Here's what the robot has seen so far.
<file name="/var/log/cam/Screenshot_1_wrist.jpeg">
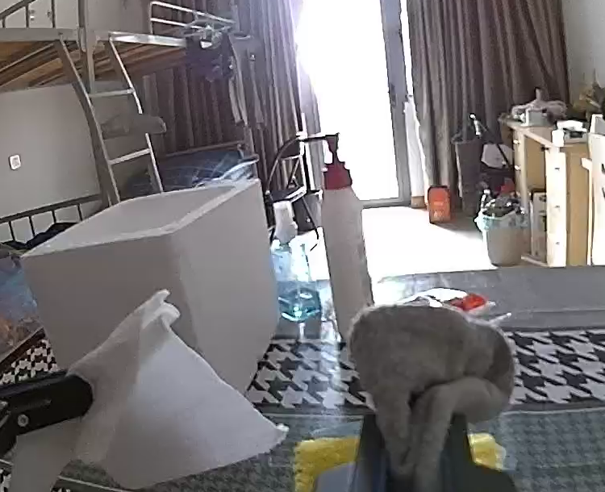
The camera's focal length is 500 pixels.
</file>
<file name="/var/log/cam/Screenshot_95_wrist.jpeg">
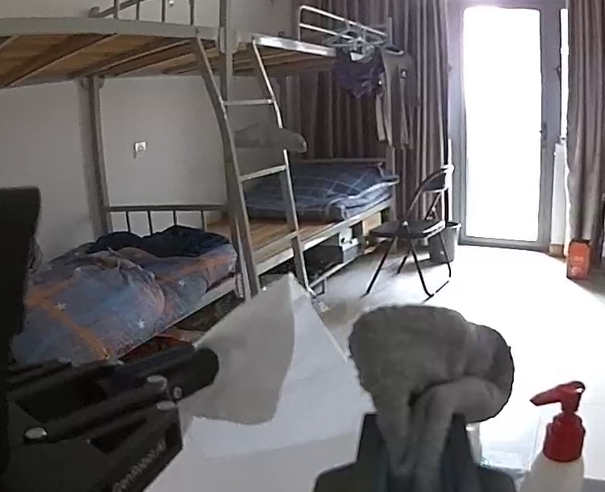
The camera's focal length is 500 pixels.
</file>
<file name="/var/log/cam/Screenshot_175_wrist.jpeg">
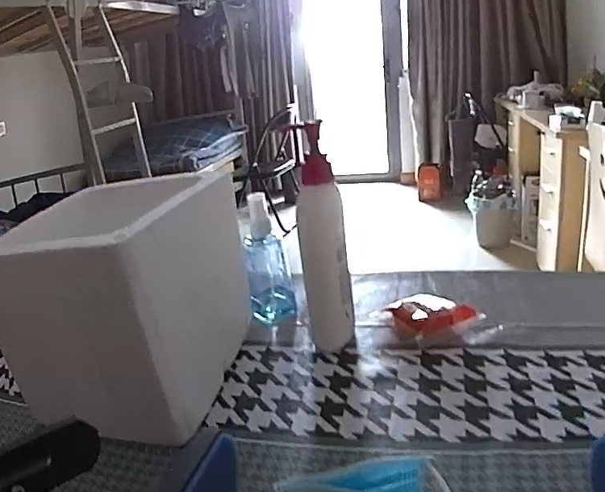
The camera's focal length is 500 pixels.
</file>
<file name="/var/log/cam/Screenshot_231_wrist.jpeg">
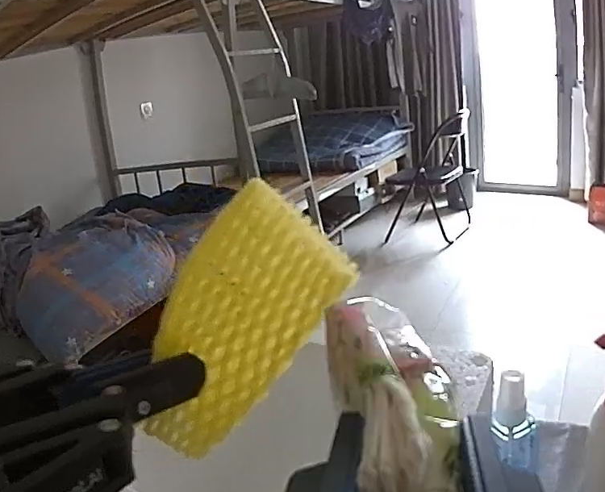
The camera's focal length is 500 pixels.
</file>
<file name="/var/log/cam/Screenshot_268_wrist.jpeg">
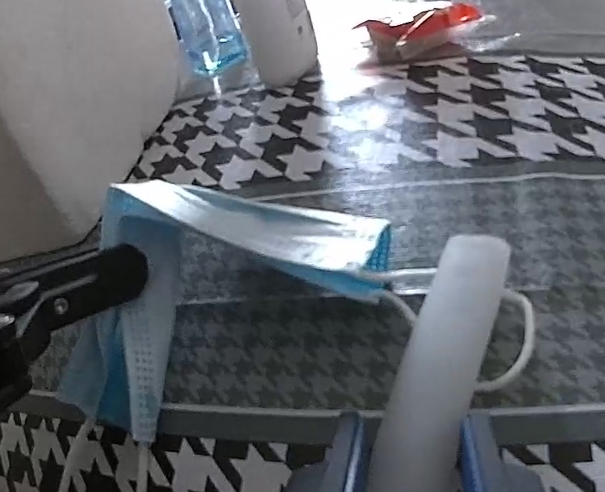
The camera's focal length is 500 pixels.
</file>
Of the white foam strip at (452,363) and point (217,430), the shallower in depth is the white foam strip at (452,363).
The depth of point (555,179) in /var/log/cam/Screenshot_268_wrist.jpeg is 18 cm.
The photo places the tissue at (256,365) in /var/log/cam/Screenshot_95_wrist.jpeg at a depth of 23 cm.
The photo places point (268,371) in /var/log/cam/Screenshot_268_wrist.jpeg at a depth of 16 cm.
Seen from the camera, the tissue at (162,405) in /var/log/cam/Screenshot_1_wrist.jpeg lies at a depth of 19 cm.
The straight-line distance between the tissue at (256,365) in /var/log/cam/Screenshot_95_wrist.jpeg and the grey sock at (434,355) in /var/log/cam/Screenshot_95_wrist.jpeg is 14 cm.
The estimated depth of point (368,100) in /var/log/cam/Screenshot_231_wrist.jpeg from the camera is 384 cm.
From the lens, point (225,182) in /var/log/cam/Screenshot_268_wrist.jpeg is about 25 cm away.
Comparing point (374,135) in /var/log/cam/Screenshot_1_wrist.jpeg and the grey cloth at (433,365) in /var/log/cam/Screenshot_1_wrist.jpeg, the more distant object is point (374,135) in /var/log/cam/Screenshot_1_wrist.jpeg.
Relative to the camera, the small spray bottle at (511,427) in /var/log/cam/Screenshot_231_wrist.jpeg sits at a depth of 30 cm.
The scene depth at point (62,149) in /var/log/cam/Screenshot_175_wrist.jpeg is 317 cm.
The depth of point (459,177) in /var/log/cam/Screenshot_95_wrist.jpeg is 373 cm.
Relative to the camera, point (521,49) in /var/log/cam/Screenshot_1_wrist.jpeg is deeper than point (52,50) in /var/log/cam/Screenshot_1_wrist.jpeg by 138 cm.
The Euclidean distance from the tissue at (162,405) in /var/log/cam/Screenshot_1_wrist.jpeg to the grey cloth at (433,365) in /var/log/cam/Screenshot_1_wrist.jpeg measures 12 cm.
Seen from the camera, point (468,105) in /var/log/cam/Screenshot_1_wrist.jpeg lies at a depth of 356 cm.
